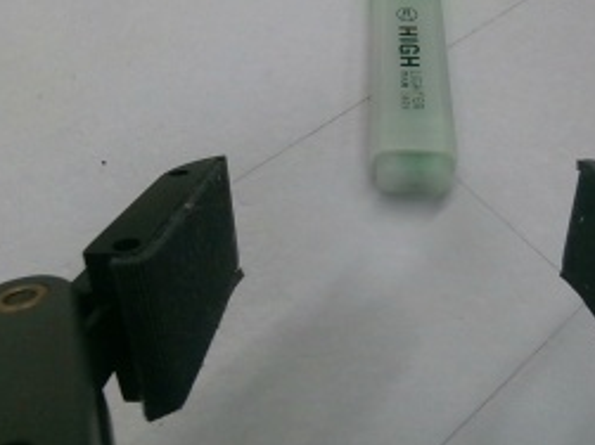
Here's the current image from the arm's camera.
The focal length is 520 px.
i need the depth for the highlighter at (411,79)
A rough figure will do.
The highlighter at (411,79) has a depth from the camera of 16 centimeters.

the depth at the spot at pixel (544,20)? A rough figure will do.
From the lens, the spot at pixel (544,20) is about 18 centimeters away.

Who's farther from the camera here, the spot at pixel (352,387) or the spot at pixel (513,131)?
Of the two, the spot at pixel (352,387) and the spot at pixel (513,131), the farther is the spot at pixel (513,131).

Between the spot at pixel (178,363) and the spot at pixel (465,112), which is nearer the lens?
In this photo, of the spot at pixel (465,112) and the spot at pixel (178,363), the one closer to the camera is the spot at pixel (178,363).

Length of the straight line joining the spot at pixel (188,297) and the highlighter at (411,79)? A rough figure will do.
Going straight from the spot at pixel (188,297) to the highlighter at (411,79) covers 10 centimeters.

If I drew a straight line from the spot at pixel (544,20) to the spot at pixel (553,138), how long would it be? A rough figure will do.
The spot at pixel (544,20) and the spot at pixel (553,138) are 6 centimeters apart.

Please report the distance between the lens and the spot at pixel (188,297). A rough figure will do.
In camera coordinates, the spot at pixel (188,297) has a depth of 9 centimeters.

